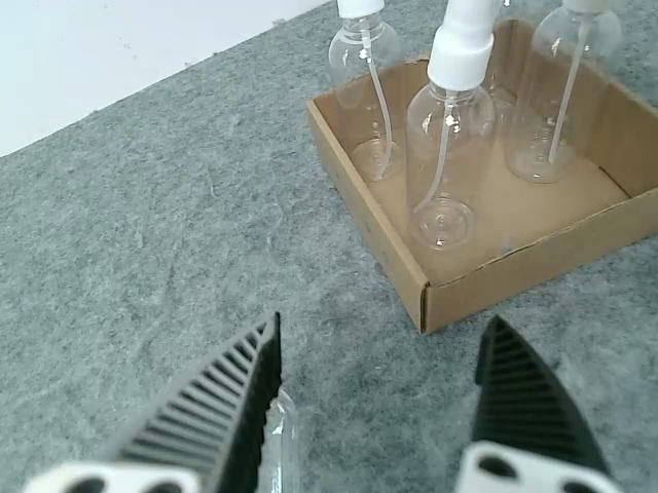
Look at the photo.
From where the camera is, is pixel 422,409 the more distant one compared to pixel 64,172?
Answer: no
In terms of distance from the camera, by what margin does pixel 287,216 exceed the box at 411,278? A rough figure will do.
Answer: 94mm
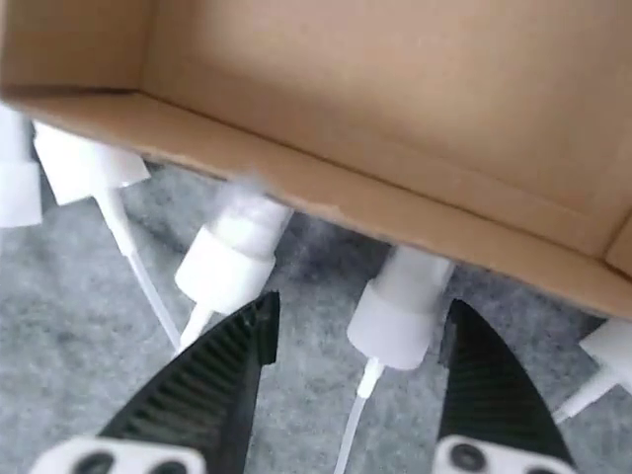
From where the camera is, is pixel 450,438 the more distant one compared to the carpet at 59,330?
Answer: no
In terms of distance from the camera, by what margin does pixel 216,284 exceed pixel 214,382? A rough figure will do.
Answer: 24mm
